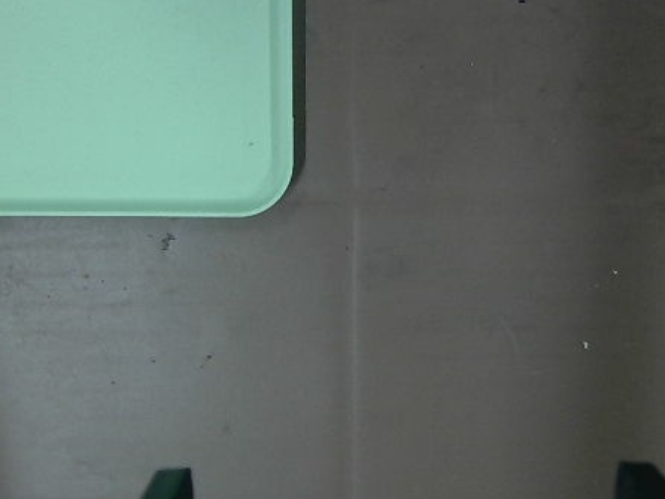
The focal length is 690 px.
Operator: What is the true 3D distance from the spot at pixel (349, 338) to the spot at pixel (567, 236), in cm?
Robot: approx. 15.9 cm
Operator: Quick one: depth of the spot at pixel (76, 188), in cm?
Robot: approx. 44.3 cm
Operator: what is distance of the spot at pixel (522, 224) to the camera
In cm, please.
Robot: approx. 44.9 cm
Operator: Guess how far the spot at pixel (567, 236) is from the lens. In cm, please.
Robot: approx. 45.1 cm
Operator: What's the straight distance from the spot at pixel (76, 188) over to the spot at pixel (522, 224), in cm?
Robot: approx. 28.7 cm
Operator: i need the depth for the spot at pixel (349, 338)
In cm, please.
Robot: approx. 46.5 cm
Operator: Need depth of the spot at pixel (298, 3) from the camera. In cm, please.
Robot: approx. 42.0 cm
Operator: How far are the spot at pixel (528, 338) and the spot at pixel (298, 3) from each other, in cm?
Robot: approx. 26.4 cm
